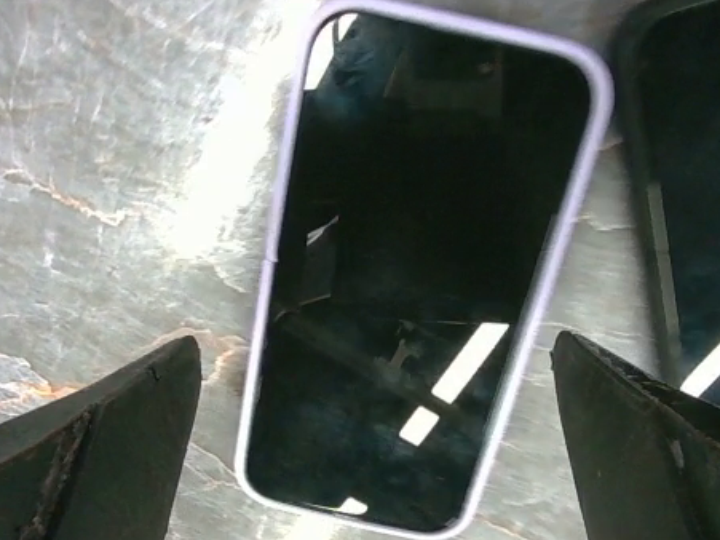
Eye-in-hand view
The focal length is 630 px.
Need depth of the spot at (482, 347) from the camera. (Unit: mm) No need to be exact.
177 mm
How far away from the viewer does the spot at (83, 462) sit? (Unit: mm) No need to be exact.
94 mm
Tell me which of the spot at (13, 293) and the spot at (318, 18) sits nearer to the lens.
the spot at (318, 18)
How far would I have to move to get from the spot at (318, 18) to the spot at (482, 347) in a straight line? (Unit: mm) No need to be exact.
98 mm
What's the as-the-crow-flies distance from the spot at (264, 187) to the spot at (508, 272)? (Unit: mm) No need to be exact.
70 mm
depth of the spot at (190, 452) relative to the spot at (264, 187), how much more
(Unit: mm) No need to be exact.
34 mm
